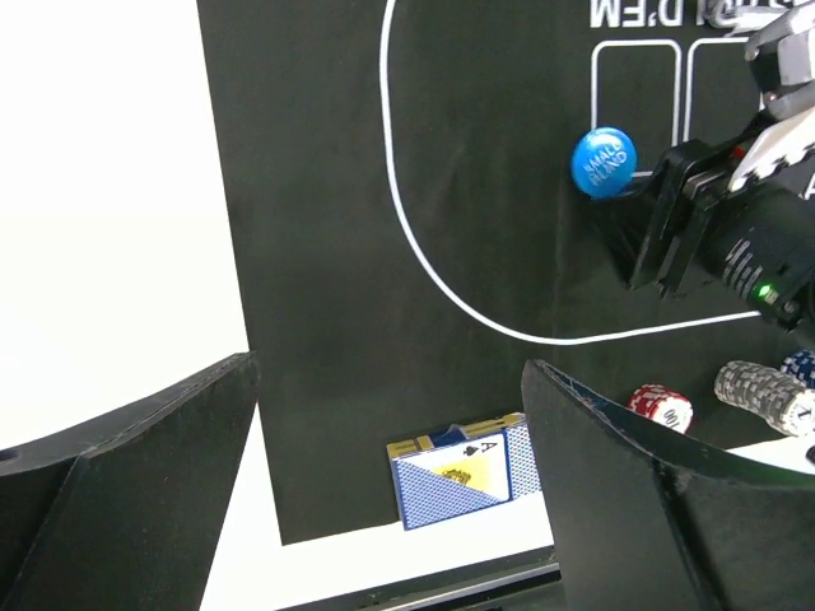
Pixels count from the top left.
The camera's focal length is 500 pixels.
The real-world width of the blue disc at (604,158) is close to 0.04 m.
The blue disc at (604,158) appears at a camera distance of 0.35 m.
